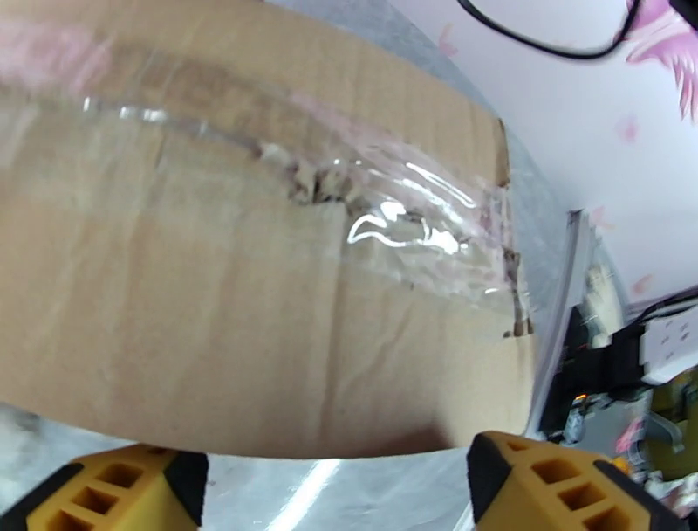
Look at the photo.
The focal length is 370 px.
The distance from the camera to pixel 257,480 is 21.3 cm.
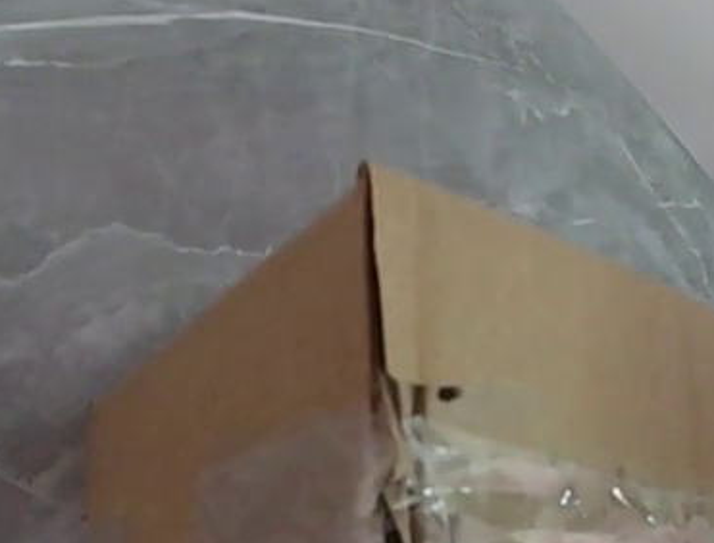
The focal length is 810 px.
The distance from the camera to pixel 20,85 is 27.6 cm.
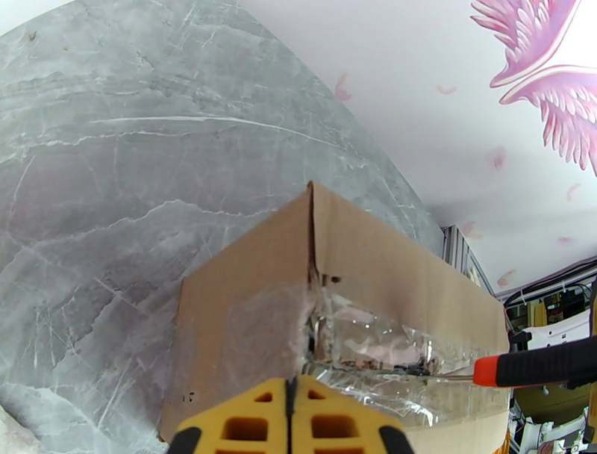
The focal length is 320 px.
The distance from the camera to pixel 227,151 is 30.8 cm.
